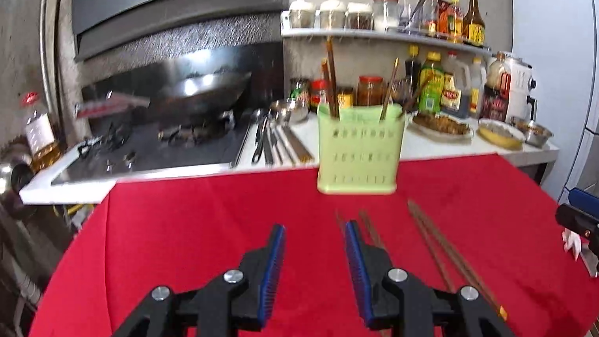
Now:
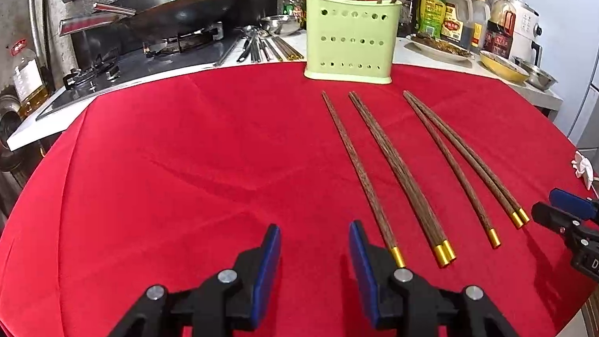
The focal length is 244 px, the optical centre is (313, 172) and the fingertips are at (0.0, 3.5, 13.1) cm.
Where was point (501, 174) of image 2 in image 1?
[490, 278]
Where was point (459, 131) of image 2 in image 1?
[457, 241]
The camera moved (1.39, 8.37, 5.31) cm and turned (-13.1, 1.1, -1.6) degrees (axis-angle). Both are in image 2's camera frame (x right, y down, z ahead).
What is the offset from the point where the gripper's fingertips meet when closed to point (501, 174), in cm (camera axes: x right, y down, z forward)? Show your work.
Same point in image 1: (490, 278)
Lens distortion: too large to triangulate
Estimated depth ≈ 21.0 cm
Right of the camera ≈ 20.6 cm
Down from the camera ≈ 0.3 cm
From the fingertips = (right, down, depth) − fingertips = (20.6, 0.3, 21.0) − (0.0, 3.5, 13.1) = (20.6, -3.2, 7.9) cm
Between the fingers? no
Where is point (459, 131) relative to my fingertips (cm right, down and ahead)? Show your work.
Same point in image 1: (457, 241)
Lens distortion: too large to triangulate
Estimated depth ≈ 26.5 cm
Right of the camera ≈ 18.4 cm
Down from the camera ≈ -5.1 cm
From the fingertips = (right, down, depth) − fingertips = (18.4, -5.1, 26.5) − (0.0, 3.5, 13.1) = (18.4, -8.6, 13.4) cm
Between the fingers? no
